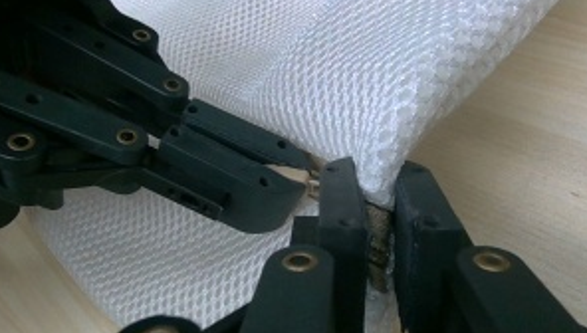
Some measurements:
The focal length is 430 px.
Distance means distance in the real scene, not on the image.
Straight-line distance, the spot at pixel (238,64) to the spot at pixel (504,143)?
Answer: approx 12.7 centimetres
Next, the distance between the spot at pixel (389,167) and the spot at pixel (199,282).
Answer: About 9.6 centimetres apart.
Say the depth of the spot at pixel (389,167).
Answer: The depth is 9.6 centimetres.
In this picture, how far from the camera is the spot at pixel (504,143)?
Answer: It's about 14.8 centimetres away.
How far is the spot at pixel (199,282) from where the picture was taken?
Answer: It's roughly 16.2 centimetres from the lens.
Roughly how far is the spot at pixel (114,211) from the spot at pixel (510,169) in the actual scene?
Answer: approx 16.1 centimetres
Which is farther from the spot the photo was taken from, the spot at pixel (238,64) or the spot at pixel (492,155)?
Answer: The spot at pixel (238,64) sits farther back.
